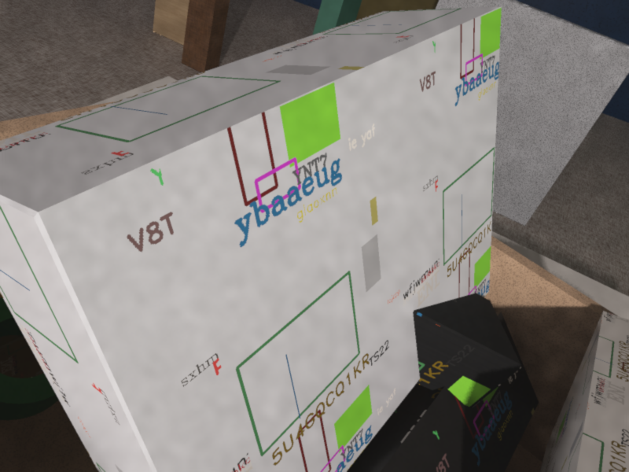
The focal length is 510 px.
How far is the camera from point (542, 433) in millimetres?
333

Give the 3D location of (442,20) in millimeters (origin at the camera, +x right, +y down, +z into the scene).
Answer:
(51, -85, 201)

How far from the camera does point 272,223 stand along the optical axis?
135 millimetres

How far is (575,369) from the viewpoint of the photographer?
0.997 ft

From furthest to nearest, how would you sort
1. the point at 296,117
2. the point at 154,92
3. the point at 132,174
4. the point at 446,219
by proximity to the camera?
1. the point at 446,219
2. the point at 154,92
3. the point at 296,117
4. the point at 132,174

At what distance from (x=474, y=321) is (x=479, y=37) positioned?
126 millimetres

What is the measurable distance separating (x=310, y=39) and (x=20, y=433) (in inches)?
9.52

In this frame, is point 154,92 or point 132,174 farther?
point 154,92

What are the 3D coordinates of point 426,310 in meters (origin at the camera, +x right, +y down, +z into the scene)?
(0.049, 0.032, 0.222)

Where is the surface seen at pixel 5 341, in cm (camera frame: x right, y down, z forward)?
(-15.7, 5.3, 25.9)

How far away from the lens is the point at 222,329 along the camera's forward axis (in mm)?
129

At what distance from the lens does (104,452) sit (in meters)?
0.155

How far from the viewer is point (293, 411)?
6.42 inches

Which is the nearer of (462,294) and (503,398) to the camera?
(462,294)

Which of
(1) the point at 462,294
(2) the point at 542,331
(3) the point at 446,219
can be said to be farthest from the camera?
(2) the point at 542,331

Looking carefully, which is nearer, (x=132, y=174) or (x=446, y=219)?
(x=132, y=174)

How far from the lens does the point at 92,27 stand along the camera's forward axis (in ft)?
7.233

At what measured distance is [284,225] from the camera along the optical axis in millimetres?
139

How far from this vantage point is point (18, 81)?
1702 mm

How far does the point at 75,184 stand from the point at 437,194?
146 millimetres

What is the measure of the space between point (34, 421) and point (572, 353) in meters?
0.304

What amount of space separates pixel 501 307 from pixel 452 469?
0.121 meters
